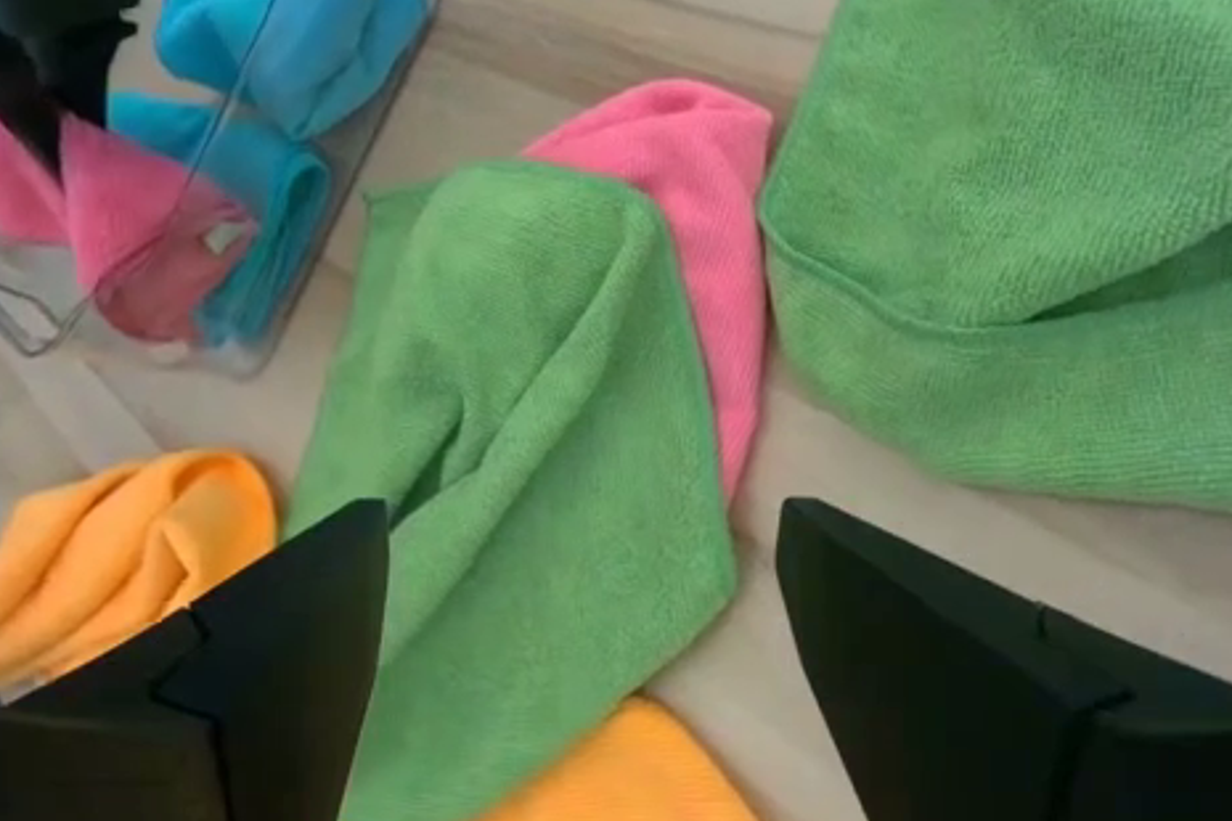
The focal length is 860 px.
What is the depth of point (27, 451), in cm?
55.0
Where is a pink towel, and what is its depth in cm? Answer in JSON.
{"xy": [147, 223], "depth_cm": 36.1}
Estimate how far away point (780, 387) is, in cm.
28.7
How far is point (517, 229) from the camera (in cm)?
29.8
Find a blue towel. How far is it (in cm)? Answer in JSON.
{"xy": [324, 38], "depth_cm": 37.3}
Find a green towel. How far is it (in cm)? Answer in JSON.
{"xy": [512, 417], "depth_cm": 30.9}
